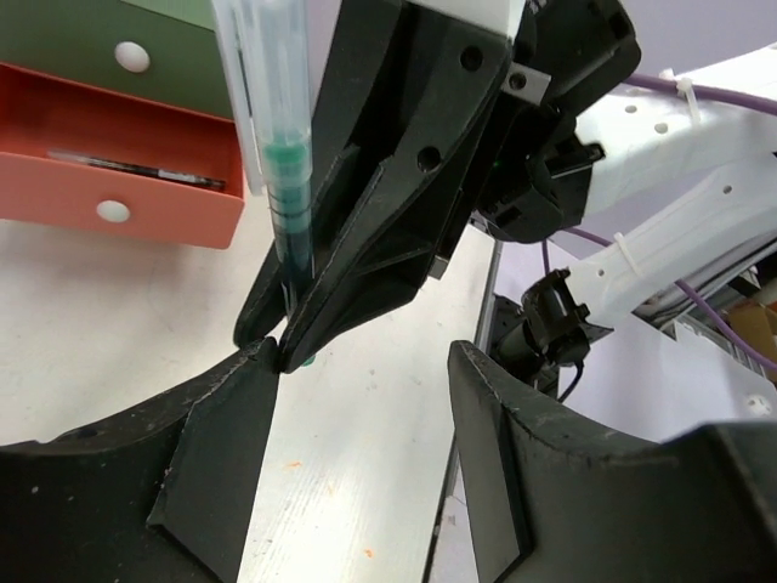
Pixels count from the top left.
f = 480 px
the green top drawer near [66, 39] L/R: left
